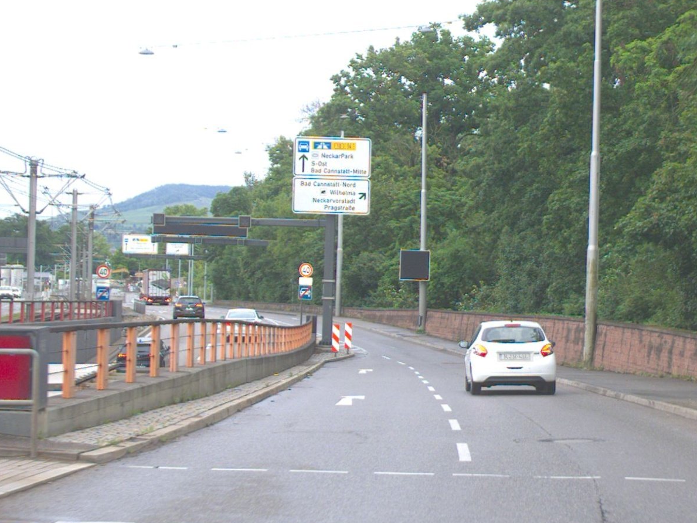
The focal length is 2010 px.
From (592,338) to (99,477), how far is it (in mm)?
56057

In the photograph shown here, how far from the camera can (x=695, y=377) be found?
4862 cm

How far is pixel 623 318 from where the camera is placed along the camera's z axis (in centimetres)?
6817

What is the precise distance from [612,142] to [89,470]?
59111mm

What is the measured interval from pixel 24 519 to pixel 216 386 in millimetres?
19439

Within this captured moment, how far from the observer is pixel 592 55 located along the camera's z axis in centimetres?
7660

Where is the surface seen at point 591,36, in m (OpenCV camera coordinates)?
(9.47, -8.74, 78.18)

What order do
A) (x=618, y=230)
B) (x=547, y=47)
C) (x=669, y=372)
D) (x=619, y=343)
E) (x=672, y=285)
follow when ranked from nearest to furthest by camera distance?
(x=669, y=372) < (x=672, y=285) < (x=619, y=343) < (x=618, y=230) < (x=547, y=47)

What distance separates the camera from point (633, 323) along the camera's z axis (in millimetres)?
64372

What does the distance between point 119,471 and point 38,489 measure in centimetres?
203

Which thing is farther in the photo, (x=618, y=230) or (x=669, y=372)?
(x=618, y=230)

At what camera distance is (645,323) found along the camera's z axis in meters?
63.8

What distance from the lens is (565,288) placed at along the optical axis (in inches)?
3022

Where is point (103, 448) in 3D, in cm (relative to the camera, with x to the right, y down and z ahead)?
(-252, 191, 2070)

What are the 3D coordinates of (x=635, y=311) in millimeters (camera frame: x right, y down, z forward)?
(9596, 1659, 66988)

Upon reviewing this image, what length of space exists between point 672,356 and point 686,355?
6.07 meters

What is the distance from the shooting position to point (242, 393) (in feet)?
115

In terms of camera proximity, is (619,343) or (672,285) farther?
(619,343)

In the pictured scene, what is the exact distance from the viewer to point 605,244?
7183 centimetres

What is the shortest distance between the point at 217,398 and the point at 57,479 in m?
13.2

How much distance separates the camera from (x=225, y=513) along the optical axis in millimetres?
14487

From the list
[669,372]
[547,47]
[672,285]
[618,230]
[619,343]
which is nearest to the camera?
[669,372]

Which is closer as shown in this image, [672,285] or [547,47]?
[672,285]
